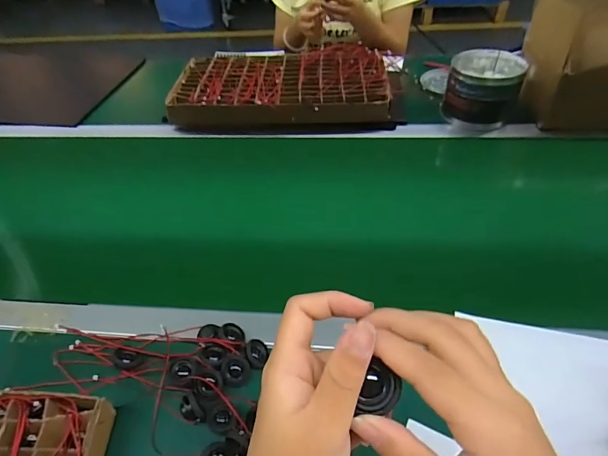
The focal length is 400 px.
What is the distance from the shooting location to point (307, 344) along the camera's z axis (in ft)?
0.69

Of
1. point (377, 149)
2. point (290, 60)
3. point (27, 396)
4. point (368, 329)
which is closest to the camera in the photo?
point (368, 329)

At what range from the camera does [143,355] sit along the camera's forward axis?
0.45m

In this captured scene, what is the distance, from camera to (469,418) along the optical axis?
0.575 ft

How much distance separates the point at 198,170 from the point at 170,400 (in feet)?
3.58

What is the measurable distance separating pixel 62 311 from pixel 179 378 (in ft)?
0.69

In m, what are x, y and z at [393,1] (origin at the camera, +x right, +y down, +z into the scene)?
(0.236, -0.605, 1.094)

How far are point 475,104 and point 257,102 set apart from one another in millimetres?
407

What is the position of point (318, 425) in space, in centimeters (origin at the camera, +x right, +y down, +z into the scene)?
(0.6, 8.9, 18.3)

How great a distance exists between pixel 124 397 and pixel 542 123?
0.80 m

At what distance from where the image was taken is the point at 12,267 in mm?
1218

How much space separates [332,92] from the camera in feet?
2.61

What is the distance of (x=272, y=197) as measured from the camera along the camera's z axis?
1257 mm

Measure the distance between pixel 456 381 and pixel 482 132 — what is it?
73.7 centimetres

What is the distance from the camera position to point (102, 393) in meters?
0.43

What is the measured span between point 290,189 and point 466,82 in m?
0.62

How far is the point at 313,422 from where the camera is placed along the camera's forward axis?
0.602 feet

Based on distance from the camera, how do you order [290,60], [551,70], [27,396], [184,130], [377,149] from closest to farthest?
[27,396] → [551,70] → [184,130] → [290,60] → [377,149]

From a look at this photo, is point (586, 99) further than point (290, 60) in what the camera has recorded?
No

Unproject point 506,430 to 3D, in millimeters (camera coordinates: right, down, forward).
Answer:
(84, 84, 174)

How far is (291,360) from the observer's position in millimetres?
202

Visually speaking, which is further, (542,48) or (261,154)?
(261,154)

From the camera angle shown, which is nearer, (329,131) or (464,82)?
(464,82)
